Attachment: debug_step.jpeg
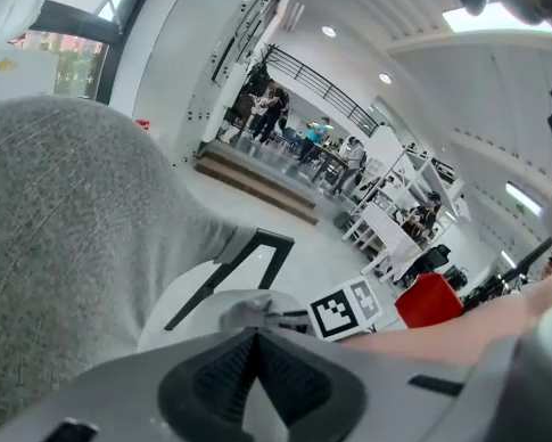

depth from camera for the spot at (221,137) Maybe 241.7 centimetres.
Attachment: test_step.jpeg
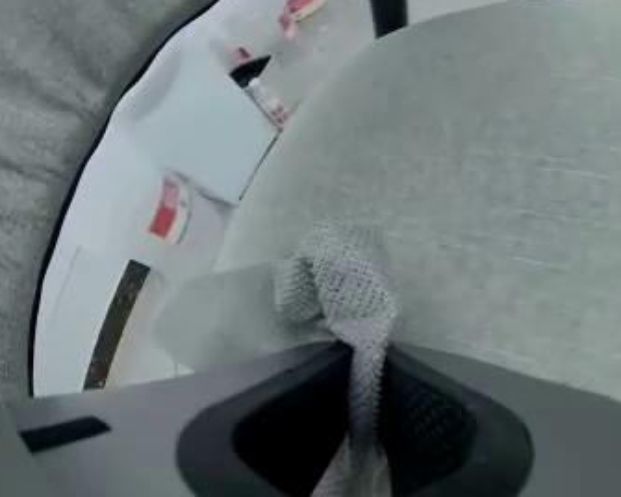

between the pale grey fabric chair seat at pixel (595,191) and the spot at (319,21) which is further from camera The spot at (319,21) is further.
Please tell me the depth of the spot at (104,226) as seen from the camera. It's about 65.2 centimetres away.
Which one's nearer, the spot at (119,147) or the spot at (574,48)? Going with the spot at (574,48).
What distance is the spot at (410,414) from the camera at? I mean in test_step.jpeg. Approximately 8.1 centimetres.
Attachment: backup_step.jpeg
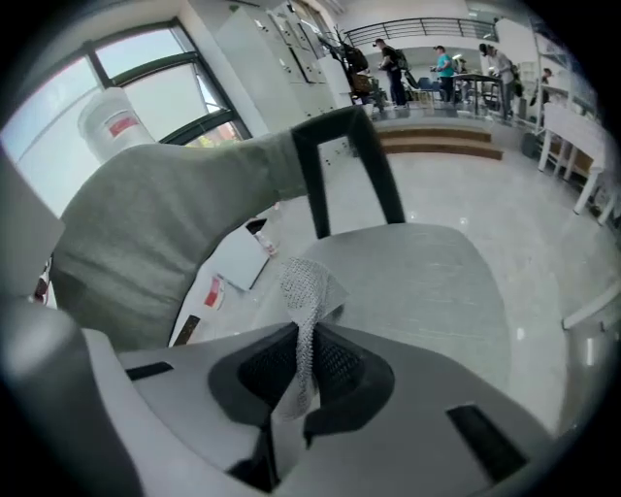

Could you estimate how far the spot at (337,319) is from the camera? Roughly 17.9 centimetres from the viewpoint.
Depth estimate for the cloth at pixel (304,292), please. Roughly 9.6 centimetres.
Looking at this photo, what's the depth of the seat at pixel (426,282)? The depth is 15.2 centimetres.
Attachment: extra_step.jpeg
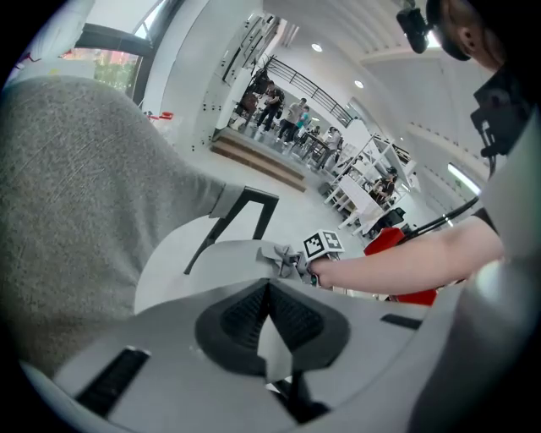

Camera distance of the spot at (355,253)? Estimated at 186.6 centimetres.
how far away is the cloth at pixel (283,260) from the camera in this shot Around 42.4 centimetres.
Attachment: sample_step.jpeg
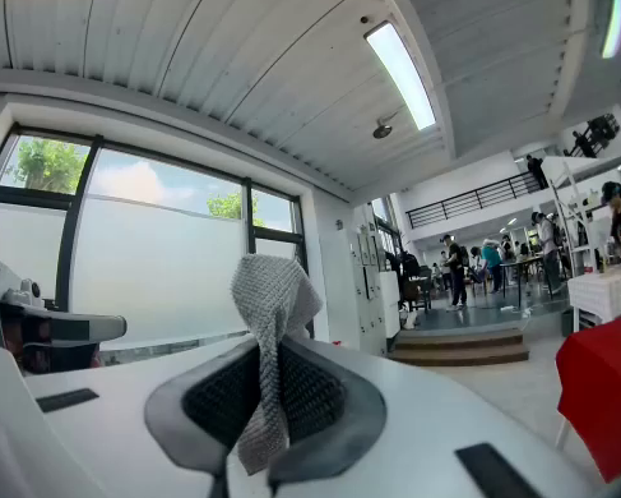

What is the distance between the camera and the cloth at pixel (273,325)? Around 8.9 centimetres.
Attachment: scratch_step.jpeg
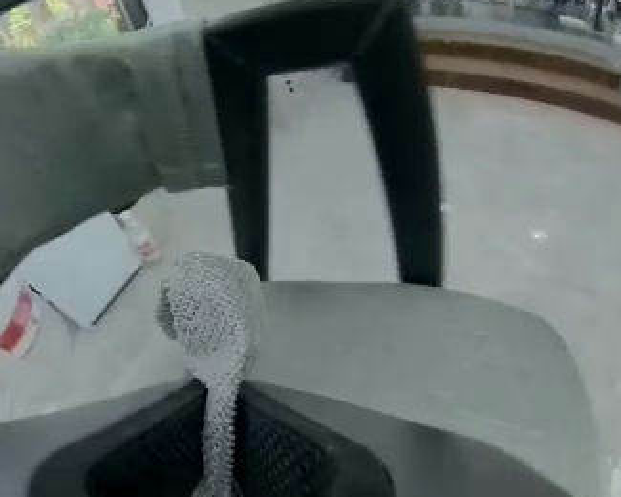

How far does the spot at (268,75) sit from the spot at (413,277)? Close to 18.4 centimetres.
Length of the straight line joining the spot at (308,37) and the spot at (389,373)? Approximately 20.1 centimetres.
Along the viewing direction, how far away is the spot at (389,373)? The camera is 18.6 centimetres from the spot at (389,373).
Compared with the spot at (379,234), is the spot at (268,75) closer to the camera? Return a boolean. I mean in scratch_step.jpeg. True
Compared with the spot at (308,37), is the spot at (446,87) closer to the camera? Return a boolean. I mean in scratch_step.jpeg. False
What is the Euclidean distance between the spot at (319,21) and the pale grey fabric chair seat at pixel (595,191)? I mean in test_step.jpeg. Just about 127.2 centimetres.
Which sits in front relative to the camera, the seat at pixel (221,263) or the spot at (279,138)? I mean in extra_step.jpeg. The seat at pixel (221,263) is in front.
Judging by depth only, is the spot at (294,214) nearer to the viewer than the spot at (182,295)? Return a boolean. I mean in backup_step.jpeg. False
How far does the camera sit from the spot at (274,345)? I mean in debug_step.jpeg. That's 7.8 centimetres.
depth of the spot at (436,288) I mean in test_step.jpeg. The camera is 10.9 centimetres from the spot at (436,288).
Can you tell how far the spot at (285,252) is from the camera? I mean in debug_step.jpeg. Approximately 42.6 centimetres.
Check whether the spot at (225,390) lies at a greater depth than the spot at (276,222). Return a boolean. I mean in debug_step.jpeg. False
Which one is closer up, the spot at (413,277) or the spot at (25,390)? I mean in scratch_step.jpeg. It looks like the spot at (413,277) is nearer.
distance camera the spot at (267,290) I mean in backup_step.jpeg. Close to 87.2 centimetres.
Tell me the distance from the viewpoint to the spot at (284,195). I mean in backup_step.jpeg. The depth is 25.9 centimetres.
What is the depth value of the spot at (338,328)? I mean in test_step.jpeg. 10.3 centimetres.
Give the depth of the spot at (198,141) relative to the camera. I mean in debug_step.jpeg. I'd say 176.0 centimetres.
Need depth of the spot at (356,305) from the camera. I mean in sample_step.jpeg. Depth: 220.1 centimetres.
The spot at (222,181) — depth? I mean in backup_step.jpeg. The spot at (222,181) sits about 21.7 centimetres away.
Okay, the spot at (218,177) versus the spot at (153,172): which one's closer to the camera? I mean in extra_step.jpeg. The spot at (153,172).
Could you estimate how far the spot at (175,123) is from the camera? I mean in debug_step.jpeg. Around 106.7 centimetres.
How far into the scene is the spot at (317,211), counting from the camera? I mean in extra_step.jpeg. It's 212.9 centimetres away.
